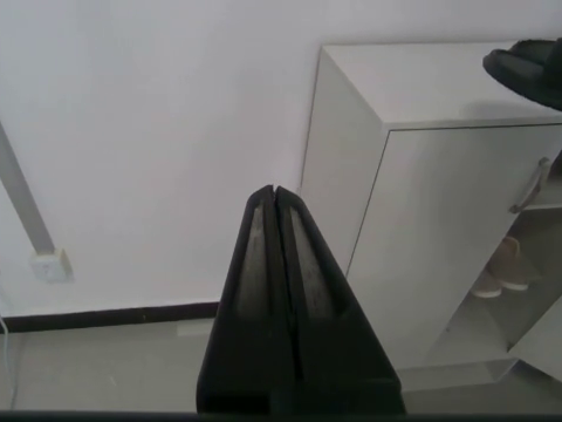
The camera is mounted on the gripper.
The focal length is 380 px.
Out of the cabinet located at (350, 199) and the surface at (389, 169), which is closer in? The surface at (389, 169)
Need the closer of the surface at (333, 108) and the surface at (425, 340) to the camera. The surface at (333, 108)
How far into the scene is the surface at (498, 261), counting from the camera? 887 mm
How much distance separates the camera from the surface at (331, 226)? 657 mm
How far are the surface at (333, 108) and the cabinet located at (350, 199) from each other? 153 mm
